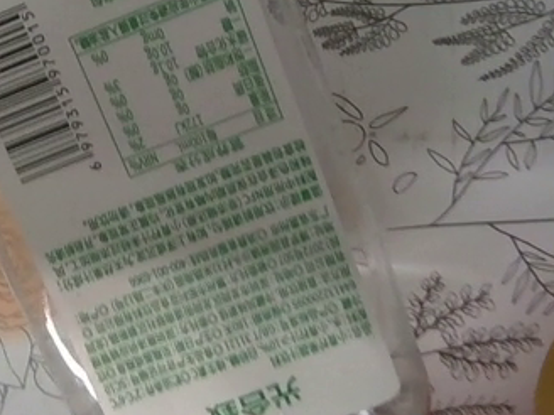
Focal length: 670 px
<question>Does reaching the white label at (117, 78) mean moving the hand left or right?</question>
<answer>Left, as far as I can tell.</answer>
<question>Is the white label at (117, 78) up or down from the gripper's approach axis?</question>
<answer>Move up.</answer>
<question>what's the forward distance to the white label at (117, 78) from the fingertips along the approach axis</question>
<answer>About 1.3 in.</answer>
